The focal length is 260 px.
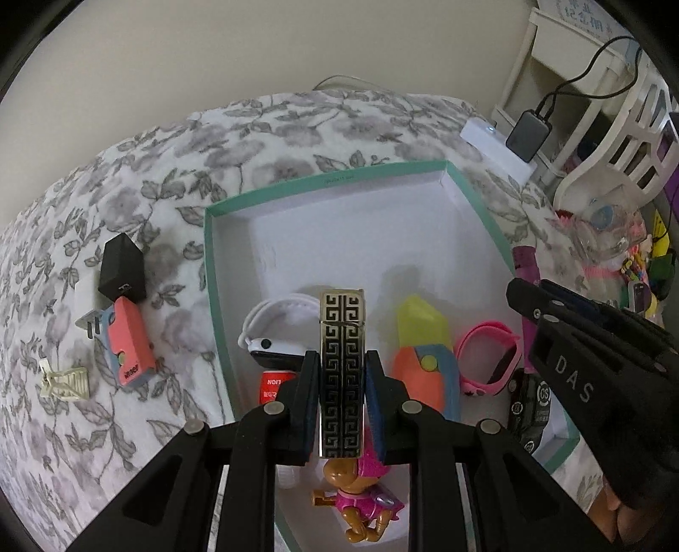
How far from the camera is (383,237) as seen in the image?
8.01 inches

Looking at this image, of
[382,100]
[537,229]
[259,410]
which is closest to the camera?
[259,410]

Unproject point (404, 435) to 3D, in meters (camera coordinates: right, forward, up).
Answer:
(0.019, 0.066, -0.042)

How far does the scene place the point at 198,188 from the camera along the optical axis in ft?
0.72

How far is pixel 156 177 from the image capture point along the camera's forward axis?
22.9 centimetres

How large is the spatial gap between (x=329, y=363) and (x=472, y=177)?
0.870ft

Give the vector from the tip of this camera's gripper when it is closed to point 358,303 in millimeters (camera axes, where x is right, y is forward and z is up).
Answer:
(9, -18, 30)

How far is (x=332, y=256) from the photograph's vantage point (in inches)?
7.67

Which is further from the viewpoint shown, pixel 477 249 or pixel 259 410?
pixel 477 249

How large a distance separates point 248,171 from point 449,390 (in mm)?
254

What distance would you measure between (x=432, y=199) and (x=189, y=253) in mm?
223

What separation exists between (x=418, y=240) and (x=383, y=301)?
6.3cm

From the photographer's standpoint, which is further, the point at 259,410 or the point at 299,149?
the point at 299,149

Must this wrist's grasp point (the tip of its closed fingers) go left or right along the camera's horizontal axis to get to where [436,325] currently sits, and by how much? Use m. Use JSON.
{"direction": "right", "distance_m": 0.062}

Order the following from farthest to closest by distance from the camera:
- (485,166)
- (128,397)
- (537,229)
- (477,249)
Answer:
(485,166) → (537,229) → (477,249) → (128,397)

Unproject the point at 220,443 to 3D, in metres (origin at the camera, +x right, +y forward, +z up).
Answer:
(-0.035, 0.062, -0.045)

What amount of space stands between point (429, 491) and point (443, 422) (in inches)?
1.00

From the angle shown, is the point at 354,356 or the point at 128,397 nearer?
the point at 354,356

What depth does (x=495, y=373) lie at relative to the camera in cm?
15.4

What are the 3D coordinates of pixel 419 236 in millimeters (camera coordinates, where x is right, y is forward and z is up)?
(68, 207, 46)

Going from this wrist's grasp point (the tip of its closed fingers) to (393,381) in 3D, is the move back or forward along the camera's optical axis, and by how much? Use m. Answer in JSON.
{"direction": "back", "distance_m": 0.040}

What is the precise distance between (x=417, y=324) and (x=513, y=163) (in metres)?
0.27

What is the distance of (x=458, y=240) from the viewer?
0.684 feet

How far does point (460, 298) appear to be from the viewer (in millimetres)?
186

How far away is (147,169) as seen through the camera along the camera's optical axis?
23.5 cm

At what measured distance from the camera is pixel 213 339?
0.17m

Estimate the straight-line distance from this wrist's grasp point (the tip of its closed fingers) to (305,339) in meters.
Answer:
0.04
